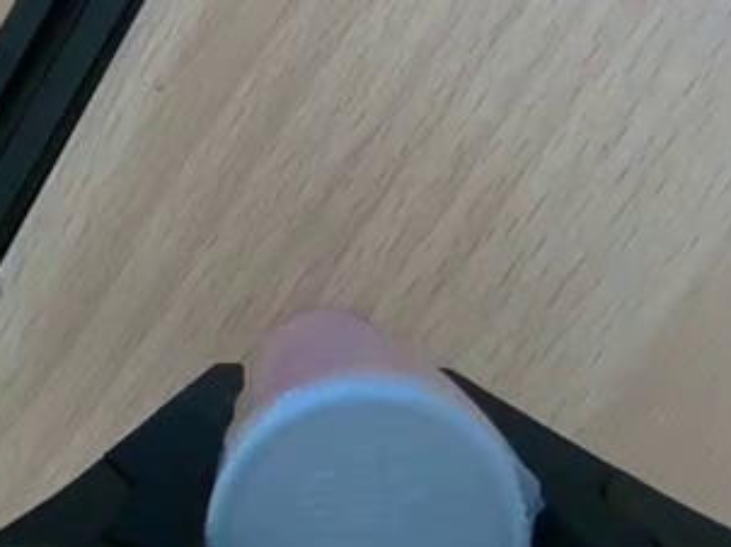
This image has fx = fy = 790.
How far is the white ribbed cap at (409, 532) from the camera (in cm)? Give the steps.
True span ≈ 2.6 cm
Endpoints: (209, 532), (528, 532)
Span in the image = 528 − 209 = 319 px
Depth = focal length × true span / span in the image = 790 × 2.6 / 319 = 6.4 cm
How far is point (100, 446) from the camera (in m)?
0.133
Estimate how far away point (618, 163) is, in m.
0.117
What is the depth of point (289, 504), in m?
0.064
